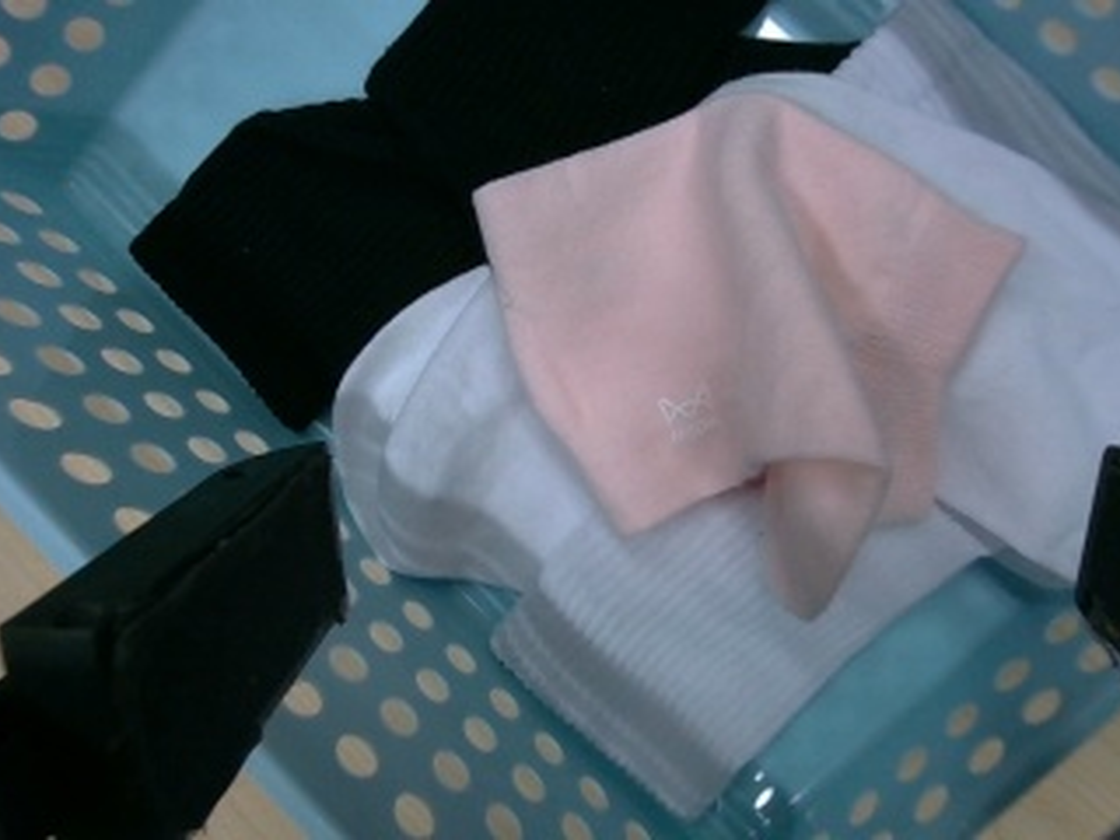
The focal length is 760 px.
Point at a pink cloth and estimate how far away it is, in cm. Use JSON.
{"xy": [750, 281], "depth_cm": 14.2}
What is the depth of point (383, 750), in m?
0.145
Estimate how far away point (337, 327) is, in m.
0.200
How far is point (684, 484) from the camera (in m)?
0.169
